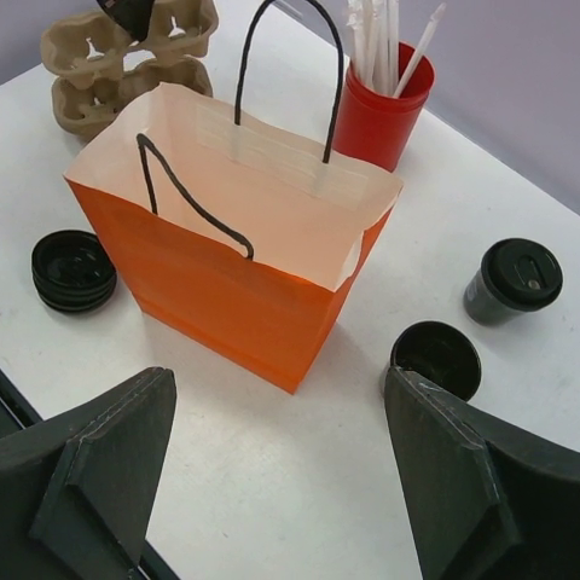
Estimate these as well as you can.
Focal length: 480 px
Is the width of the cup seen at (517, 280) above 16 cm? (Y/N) N.
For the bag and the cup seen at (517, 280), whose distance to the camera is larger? The cup.
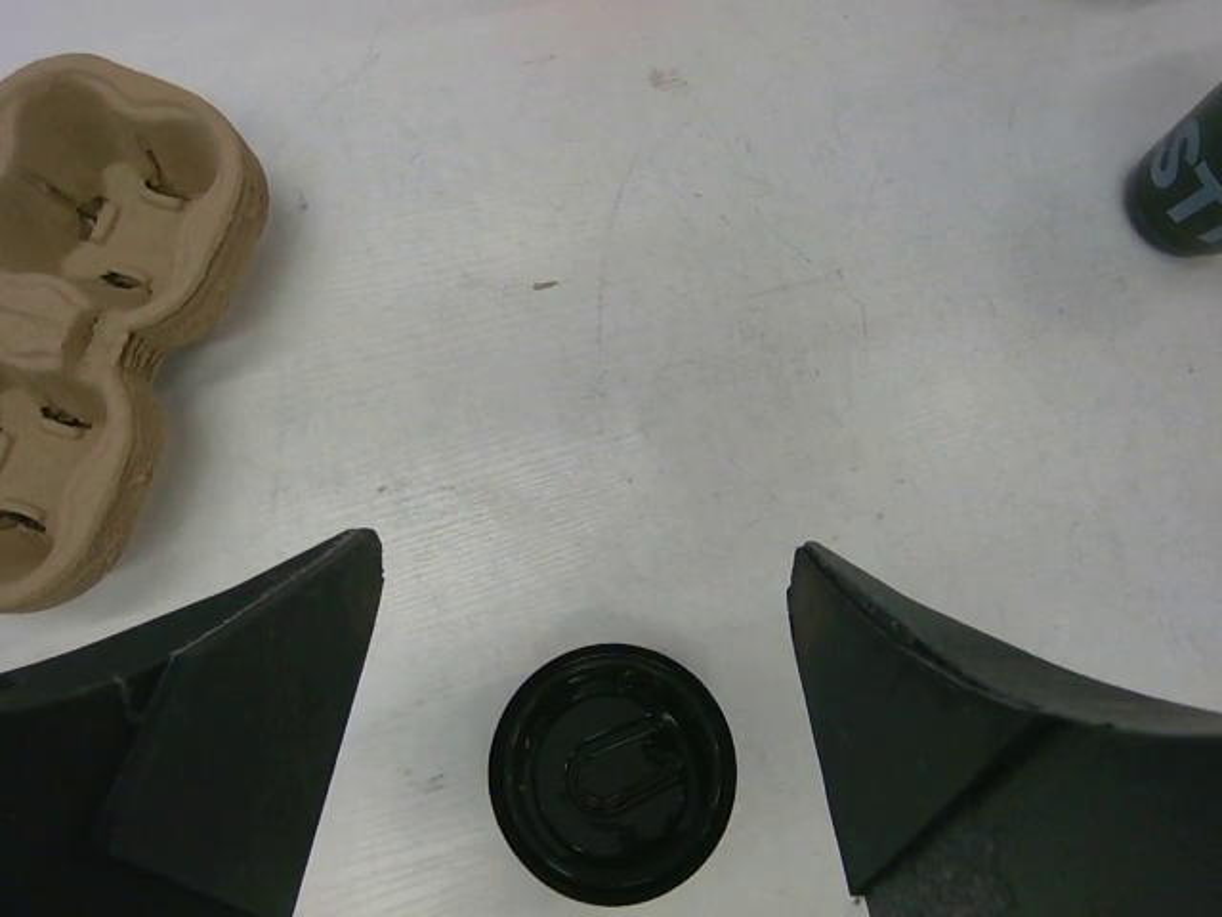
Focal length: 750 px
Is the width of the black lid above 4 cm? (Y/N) Y.
